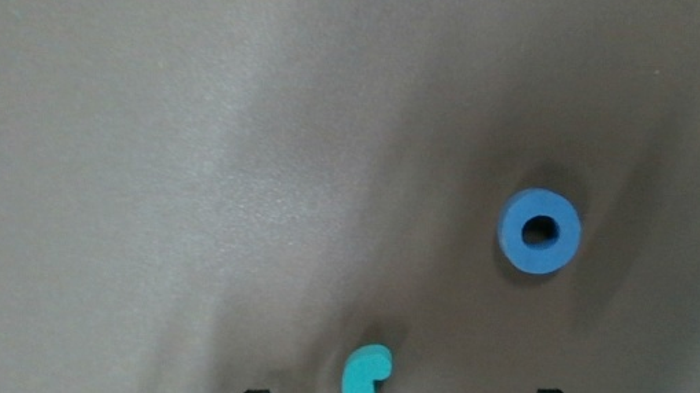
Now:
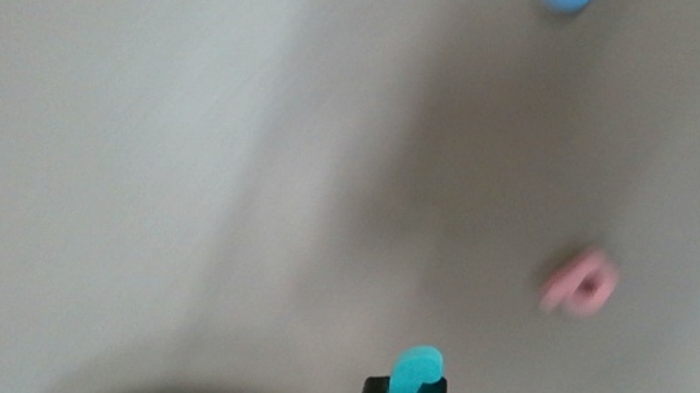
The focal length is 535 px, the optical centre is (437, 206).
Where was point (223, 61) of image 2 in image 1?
[89, 359]
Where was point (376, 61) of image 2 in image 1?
[291, 348]
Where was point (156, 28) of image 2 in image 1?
out of view
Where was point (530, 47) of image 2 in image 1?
[496, 317]
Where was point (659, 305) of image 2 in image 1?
out of view
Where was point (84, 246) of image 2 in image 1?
out of view
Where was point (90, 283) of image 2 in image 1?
out of view
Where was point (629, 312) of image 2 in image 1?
out of view
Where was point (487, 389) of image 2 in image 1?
out of view
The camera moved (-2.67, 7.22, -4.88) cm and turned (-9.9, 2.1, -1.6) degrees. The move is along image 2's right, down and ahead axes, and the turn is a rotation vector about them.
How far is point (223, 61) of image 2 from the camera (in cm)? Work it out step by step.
In image 1: (89, 359)
Lens distortion: small
Without the rotation = (89, 359) rotated by (9.9, -2.1, 1.6) degrees = (69, 255)
Parallax in y = 255 - 61 = 194 px
Pixels from centre = 255 - 206 = 49 px
Depth = (focal length * move down - pixels from centre * move ahead) / parallax = (535 * 7.22 - 49 * (-4.88)) / 194 = (3862.7 - (-239.12)) / 194 = 4101.82 / 194 = 21.1 cm
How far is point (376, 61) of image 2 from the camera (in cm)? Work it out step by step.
In image 1: (291, 348)
Lens distortion: small
Without the rotation = (291, 348) rotated by (9.9, -2.1, 1.6) degrees = (272, 249)
Parallax in y = 249 - 61 = 188 px
Pixels from centre = 249 - 206 = 43 px
Depth = (focal length * move down - pixels from centre * move ahead) / parallax = (535 * 7.22 - 43 * (-4.88)) / 188 = (3862.7 - (-209.84)) / 188 = 4072.54 / 188 = 21.7 cm
